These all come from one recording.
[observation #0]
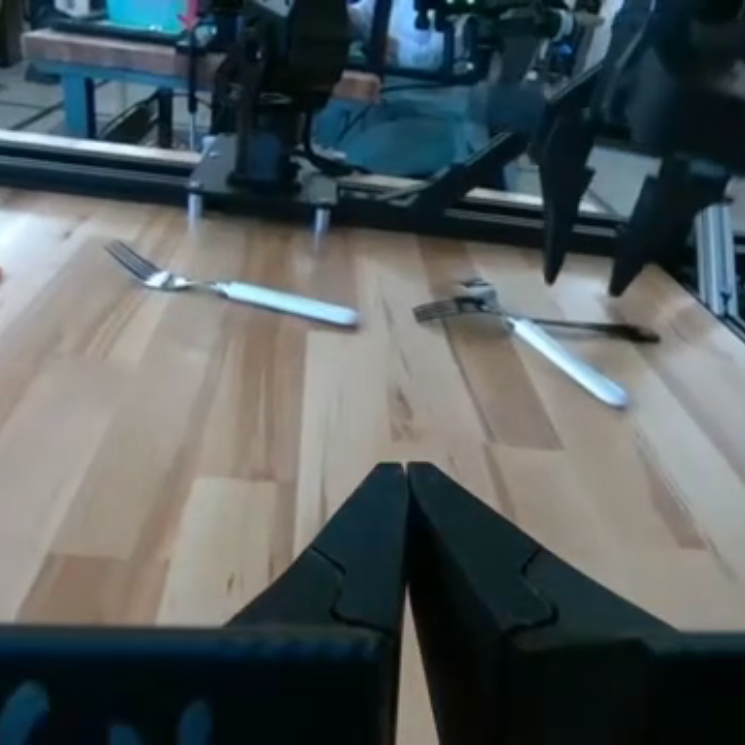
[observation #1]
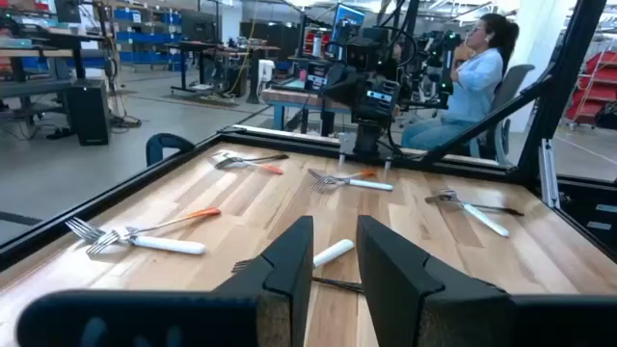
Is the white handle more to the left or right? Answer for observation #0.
right

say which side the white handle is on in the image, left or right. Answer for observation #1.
left

